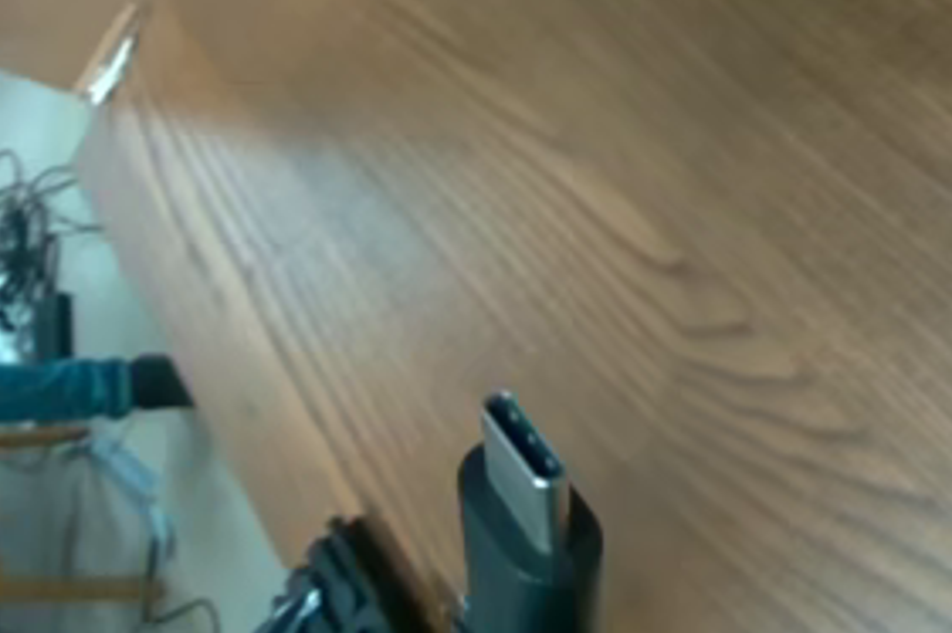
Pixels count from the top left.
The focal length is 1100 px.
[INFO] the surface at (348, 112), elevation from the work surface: 0.0 inches.
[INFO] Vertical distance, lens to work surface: 14.5 inches.
